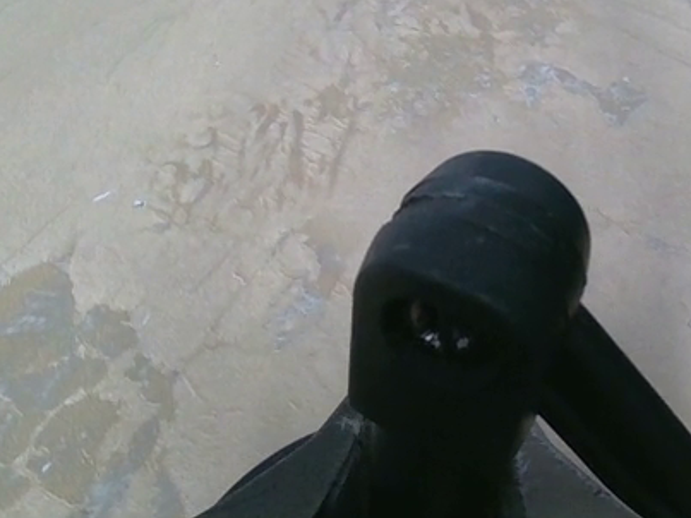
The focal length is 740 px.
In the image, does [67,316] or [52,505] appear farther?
[67,316]

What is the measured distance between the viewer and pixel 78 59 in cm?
31.9

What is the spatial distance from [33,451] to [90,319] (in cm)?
4.3

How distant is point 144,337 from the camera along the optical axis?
9.24 inches

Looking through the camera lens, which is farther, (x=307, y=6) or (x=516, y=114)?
(x=307, y=6)

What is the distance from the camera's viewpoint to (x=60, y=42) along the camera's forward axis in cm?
32.7

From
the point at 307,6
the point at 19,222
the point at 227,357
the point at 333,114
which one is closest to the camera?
the point at 227,357

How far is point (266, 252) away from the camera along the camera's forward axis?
25.6 cm

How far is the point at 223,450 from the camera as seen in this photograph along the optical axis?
21.1 cm

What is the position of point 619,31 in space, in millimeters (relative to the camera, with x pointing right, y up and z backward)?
(134, 112, -346)

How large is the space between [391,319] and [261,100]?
242 millimetres

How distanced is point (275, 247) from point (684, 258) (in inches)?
5.79

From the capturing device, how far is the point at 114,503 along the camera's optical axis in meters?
0.202

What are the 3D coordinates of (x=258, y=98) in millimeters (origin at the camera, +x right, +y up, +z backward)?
(-33, 64, -306)

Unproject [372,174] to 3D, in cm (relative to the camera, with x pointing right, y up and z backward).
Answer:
(1.1, 3.2, -28.0)

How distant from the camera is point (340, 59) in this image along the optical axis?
0.325 meters

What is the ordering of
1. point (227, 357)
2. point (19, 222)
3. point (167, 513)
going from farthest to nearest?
point (19, 222), point (227, 357), point (167, 513)

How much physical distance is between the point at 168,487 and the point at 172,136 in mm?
138

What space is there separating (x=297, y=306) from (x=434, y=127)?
10.2cm

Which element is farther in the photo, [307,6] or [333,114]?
[307,6]

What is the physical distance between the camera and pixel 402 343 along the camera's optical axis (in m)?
0.077

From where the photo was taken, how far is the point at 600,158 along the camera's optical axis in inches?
11.31
